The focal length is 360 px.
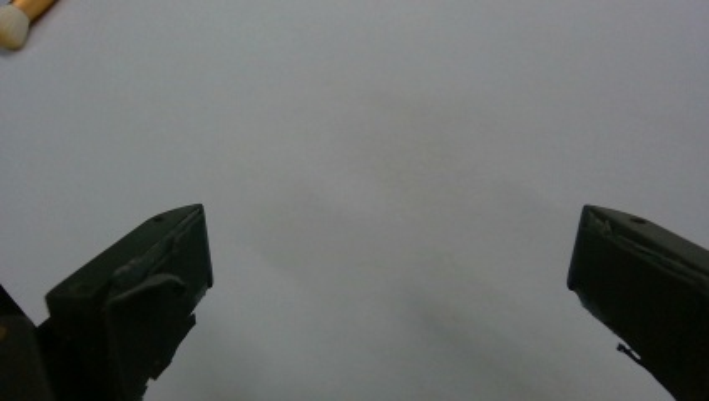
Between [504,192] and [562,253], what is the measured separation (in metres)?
0.036

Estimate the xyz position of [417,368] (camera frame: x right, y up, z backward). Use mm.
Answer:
(26, -68, -146)

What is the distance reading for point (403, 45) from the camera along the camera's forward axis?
8.84 inches

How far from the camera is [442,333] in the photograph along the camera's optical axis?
5.91 inches

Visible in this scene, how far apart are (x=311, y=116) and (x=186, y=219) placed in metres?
0.139

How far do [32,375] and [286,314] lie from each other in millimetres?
117

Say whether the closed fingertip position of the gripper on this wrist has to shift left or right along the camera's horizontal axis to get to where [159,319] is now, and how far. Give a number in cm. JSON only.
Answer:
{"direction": "left", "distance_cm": 4.5}

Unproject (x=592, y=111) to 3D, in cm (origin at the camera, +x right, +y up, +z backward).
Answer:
(12.3, 4.6, -18.5)

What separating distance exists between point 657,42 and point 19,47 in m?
0.434

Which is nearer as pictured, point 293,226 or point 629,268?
point 629,268

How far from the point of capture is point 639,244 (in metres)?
0.070

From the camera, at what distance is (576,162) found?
0.571 ft

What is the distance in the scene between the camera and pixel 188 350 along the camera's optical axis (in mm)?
161

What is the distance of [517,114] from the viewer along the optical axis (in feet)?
0.625

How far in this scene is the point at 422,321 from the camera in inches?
6.03

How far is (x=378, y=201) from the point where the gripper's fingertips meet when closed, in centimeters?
6.7

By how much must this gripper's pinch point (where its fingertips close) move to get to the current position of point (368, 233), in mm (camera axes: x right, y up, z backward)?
(-2, -9, -61)

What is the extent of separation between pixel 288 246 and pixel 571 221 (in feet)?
0.428

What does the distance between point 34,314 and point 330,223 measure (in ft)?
0.504

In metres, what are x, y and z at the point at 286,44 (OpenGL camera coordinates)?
(-0.044, 0.103, -0.240)

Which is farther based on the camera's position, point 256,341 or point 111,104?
point 111,104

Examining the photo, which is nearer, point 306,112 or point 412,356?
point 412,356

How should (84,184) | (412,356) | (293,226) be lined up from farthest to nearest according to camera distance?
(84,184)
(293,226)
(412,356)

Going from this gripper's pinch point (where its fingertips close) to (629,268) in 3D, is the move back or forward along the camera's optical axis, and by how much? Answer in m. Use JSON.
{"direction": "back", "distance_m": 0.042}

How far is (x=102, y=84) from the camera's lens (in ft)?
0.812

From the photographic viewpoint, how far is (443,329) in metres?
0.151

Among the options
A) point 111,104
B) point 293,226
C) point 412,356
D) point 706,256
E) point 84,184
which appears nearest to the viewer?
point 706,256
